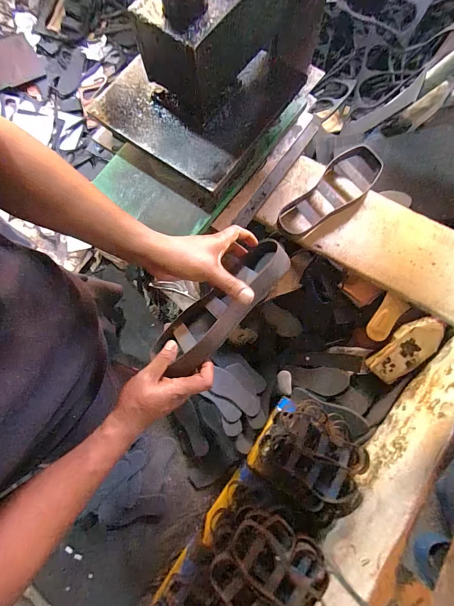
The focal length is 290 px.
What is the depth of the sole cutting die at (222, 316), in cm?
43.8
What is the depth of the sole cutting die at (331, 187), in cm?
60.2
